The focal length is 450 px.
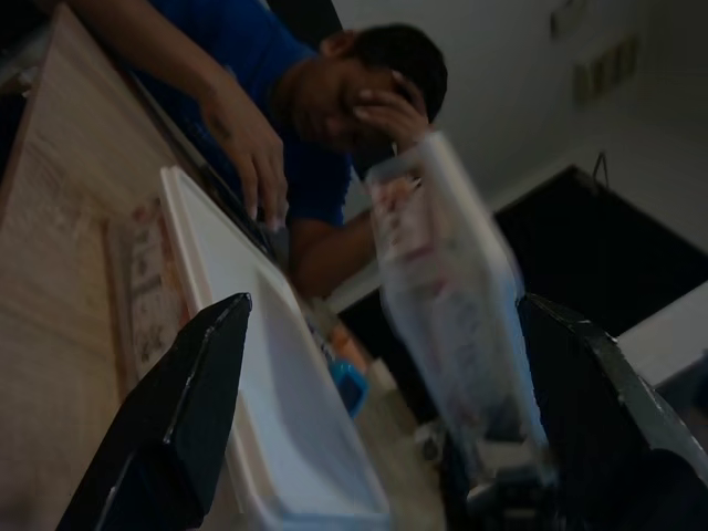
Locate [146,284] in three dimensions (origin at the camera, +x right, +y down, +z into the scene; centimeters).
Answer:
(-10.2, 1.0, 21.5)

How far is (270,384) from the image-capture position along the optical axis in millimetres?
205

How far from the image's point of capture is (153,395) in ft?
0.24

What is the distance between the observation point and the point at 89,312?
0.649ft

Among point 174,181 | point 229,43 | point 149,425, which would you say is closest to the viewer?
point 149,425

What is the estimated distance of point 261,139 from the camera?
485mm

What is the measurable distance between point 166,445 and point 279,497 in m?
0.08

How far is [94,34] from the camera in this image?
0.47 metres

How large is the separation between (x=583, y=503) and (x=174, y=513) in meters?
0.07

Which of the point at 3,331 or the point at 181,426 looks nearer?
the point at 181,426

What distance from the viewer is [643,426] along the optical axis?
2.54 inches

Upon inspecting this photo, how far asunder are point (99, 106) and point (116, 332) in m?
0.24

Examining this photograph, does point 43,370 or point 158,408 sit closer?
point 158,408

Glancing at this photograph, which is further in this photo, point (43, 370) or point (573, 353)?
point (43, 370)

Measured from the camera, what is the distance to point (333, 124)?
66.1 centimetres

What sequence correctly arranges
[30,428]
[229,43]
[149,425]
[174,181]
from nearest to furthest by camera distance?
[149,425], [30,428], [174,181], [229,43]

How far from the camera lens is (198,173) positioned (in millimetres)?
558

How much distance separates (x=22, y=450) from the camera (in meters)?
0.13

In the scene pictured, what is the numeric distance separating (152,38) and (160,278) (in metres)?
0.36

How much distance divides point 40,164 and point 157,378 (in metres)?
0.21

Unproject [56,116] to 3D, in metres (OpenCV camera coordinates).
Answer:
(-0.190, -0.093, 0.281)

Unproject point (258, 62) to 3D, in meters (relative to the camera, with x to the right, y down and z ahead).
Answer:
(-0.148, -0.299, 0.661)

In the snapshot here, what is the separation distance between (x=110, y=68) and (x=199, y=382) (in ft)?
1.63
